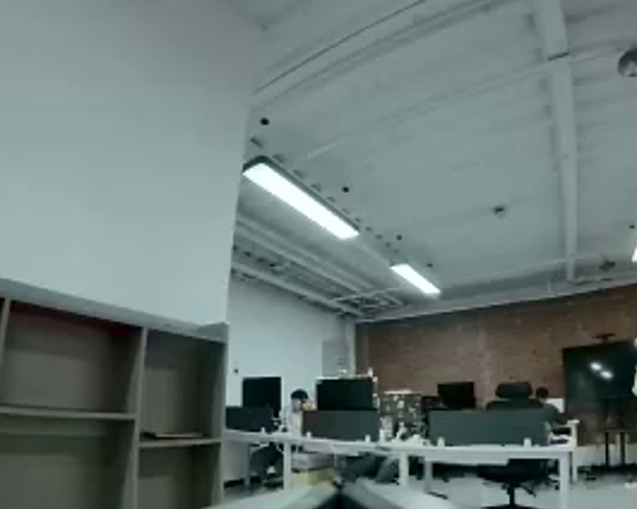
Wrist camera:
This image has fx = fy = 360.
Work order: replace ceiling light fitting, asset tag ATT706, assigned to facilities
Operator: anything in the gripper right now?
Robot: nothing visible
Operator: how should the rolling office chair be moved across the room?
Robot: push it slowly on its wheels
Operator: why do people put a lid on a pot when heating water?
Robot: It traps heat so the water boils sooner.
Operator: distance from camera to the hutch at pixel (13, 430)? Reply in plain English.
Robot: Measured from the camera, the hutch at pixel (13, 430) is 0.58 meters away.
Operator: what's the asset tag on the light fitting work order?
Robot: ATT706
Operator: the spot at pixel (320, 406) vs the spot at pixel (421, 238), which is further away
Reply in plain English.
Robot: Between the spot at pixel (421, 238) and the spot at pixel (320, 406), the one that lies farther from the camera is the spot at pixel (421, 238).
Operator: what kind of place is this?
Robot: an open-plan office
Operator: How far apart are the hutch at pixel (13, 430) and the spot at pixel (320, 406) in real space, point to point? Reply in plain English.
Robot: The real-world distance between the hutch at pixel (13, 430) and the spot at pixel (320, 406) is approximately 2.80 meters.
